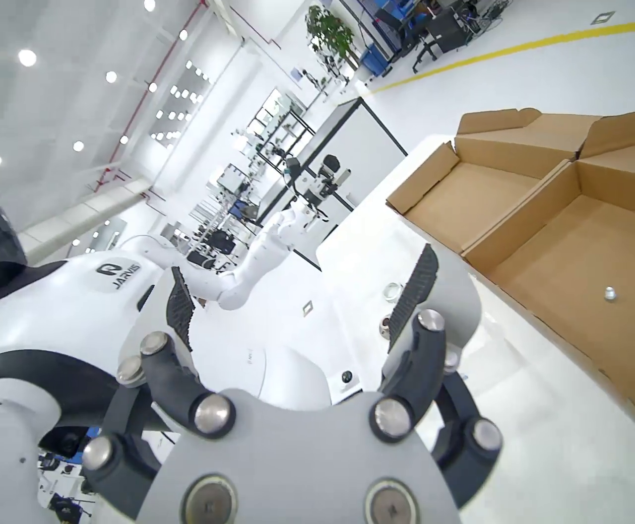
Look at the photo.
Query: I'd like to know the distance between point 194,102 and point 499,419. In centimeters, please.
Result: around 680.8 cm
Query: Pick the nearer of point 511,128 and point 499,419.
Result: point 499,419
Query: How far does the camera sit from point 194,102? In centimeters, please.
Result: around 530.4 cm
Query: In this image, is point 384,193 over 200 cm away from the camera?
Result: nope
Query: Which is nearer in depth, point 313,151 or point 108,287?
Result: point 108,287
Query: Depth reading at point 482,410? In centimeters, please.
Result: around 30.0 cm
Query: If you stretched a string from point 482,410 straight to point 511,128, how long would it be? In centimeters, please.
Result: around 68.8 cm
Query: Point 313,151 is how far from point 384,193? In centimeters, please.
Result: around 39.3 cm
